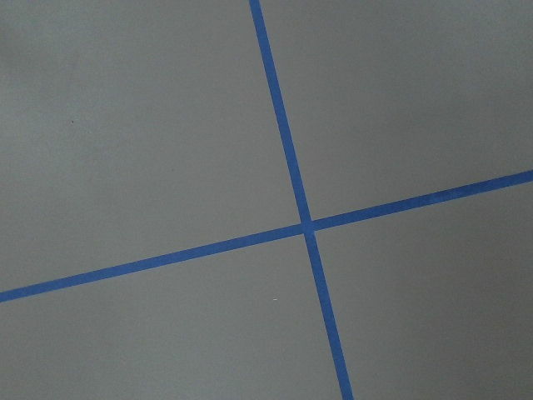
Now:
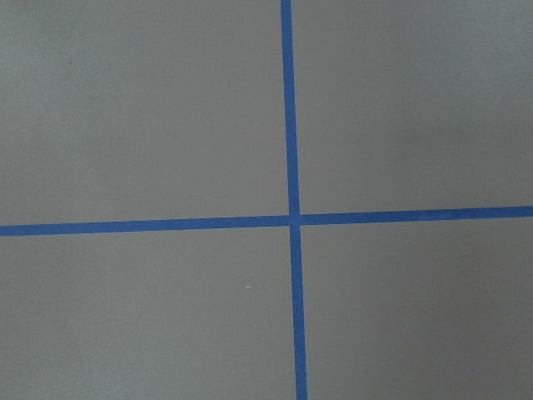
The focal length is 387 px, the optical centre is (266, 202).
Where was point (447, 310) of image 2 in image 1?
[477, 287]
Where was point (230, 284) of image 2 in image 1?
[257, 300]
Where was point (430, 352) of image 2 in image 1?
[468, 332]
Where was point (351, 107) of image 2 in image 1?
[340, 107]
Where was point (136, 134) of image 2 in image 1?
[143, 175]
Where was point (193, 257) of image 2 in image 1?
[218, 280]
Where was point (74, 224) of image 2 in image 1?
[103, 270]
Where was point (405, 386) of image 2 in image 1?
[449, 370]
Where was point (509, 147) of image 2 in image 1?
[507, 114]
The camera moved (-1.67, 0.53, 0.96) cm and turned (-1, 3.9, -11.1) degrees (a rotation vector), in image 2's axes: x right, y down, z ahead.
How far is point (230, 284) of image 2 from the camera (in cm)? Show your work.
Match in image 1: (257, 300)
Lens distortion: small
With the camera's turn undone = (257, 300) rotated by (1, -3.9, 11.1) degrees = (213, 287)
Shift in x = 213 - 230 = -17 px
Pixels from centre = 213 - 266 = -53 px
Depth = (focal length * move right - pixels from centre * move ahead) / shift = (387 * (-1.67) - (-53) * 0.96) / (-17) = (-646.29 - (-50.88)) / (-17) = -595.41 / (-17) = 35.0 cm
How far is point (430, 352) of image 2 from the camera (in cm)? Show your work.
Match in image 1: (468, 332)
Lens distortion: small
With the camera's turn undone = (468, 332) rotated by (1, -3.9, 11.1) degrees = (408, 353)
Shift in x = 408 - 430 = -22 px
Pixels from centre = 408 - 266 = 142 px
Depth = (focal length * move right - pixels from centre * move ahead) / shift = (387 * (-1.67) - 142 * 0.96) / (-22) = (-646.29 - 136.32) / (-22) = -782.61 / (-22) = 35.6 cm
